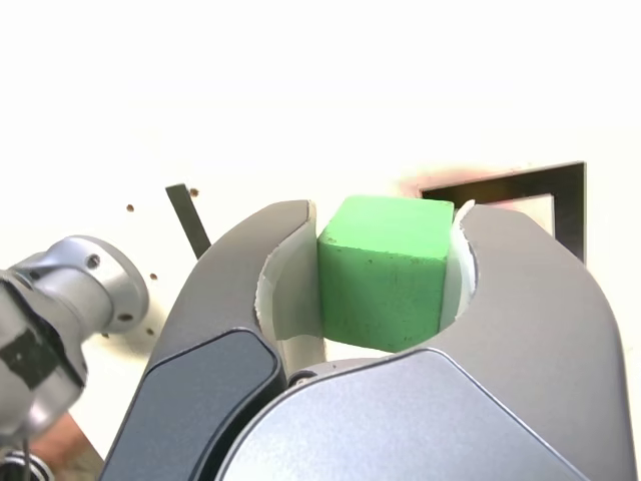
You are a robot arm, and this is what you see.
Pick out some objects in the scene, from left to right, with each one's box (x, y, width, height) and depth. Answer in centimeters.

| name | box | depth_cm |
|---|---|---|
| black strip | [0, 281, 84, 108] | 29.0 |
| black strip | [165, 184, 46, 75] | 30.8 |
| black strip | [422, 162, 164, 101] | 24.1 |

